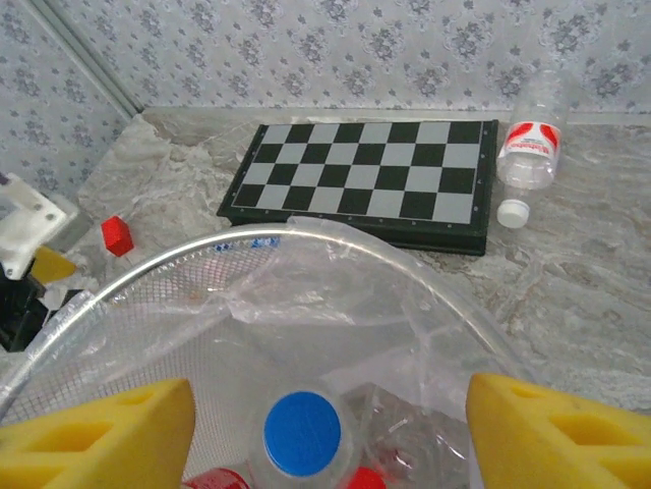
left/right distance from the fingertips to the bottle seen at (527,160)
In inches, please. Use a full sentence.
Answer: To be in line with the bottle seen at (527,160), the fingertips should slide 8.9 in to the right.
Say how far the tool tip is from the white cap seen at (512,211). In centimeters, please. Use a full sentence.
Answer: The straight-line distance between the gripper tips and the white cap seen at (512,211) is 39.6 cm.
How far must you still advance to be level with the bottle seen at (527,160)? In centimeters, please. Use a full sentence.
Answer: The forward offset of the bottle seen at (527,160) from the gripper's fingertips along the approach axis is 37.1 cm.
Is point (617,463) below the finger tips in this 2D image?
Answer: Yes.
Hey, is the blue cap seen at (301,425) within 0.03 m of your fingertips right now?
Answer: no
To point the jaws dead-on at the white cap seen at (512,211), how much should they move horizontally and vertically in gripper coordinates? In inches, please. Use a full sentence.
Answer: To line the gripper up with the white cap seen at (512,211) in its own frame, it should move 7.9 in to the right and 3.1 in down.
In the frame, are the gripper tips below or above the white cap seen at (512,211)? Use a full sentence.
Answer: The gripper tips appear below the white cap seen at (512,211) in the frame.
